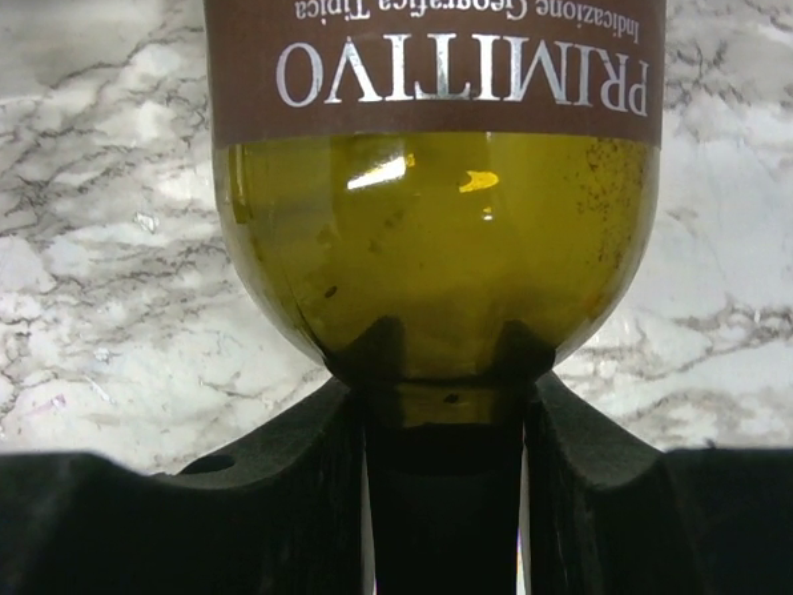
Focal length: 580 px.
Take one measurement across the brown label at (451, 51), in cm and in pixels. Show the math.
Physical size ≈ 7.5 cm
Edge pixels: (209, 51), (661, 51)
Apparent size = 661 − 209 = 452 px
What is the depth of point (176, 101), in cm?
25.5
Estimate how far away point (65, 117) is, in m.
0.256
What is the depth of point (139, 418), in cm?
27.8
